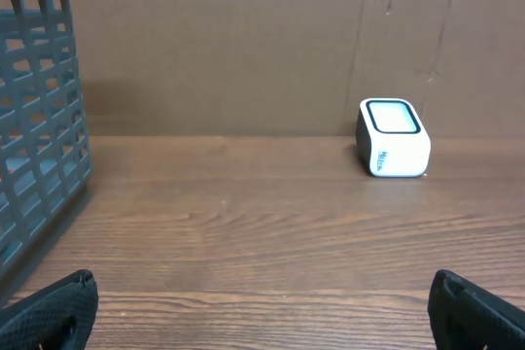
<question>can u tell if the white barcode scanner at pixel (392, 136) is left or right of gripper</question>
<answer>The answer is right.</answer>
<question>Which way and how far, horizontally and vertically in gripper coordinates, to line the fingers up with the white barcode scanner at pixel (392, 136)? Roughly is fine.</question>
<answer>It's 0.20 m to the right and 0.08 m down.</answer>
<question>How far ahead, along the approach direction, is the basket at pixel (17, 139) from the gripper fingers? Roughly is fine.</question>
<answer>0.18 m more.</answer>
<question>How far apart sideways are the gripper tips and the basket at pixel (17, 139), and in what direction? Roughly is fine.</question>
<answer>Best guess: 0.20 m to the left.</answer>
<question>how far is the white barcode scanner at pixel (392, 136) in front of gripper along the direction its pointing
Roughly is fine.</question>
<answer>0.37 m.</answer>
